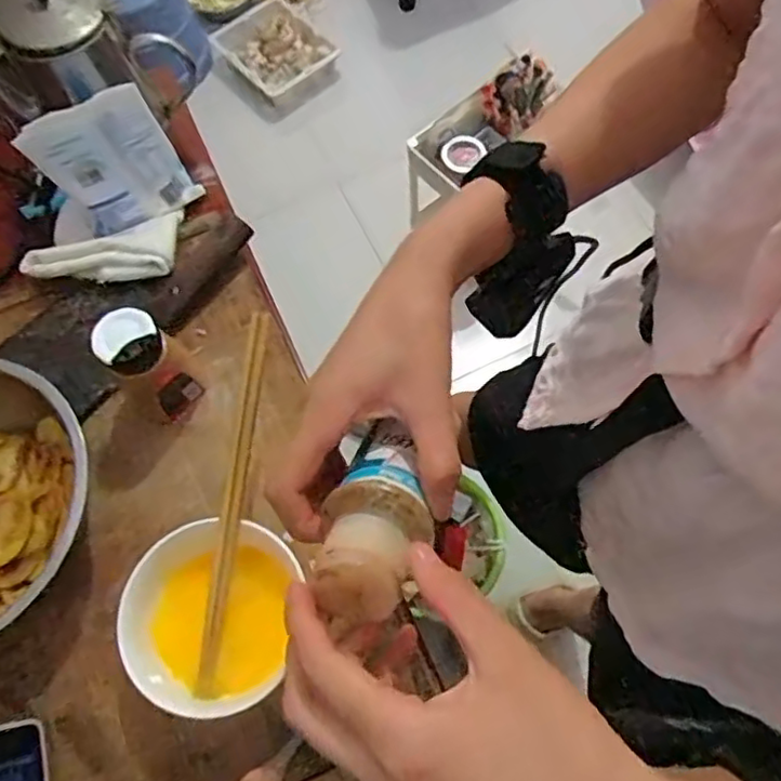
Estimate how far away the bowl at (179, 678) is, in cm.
47.0
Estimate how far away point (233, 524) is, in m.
0.47
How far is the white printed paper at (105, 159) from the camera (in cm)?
61.8
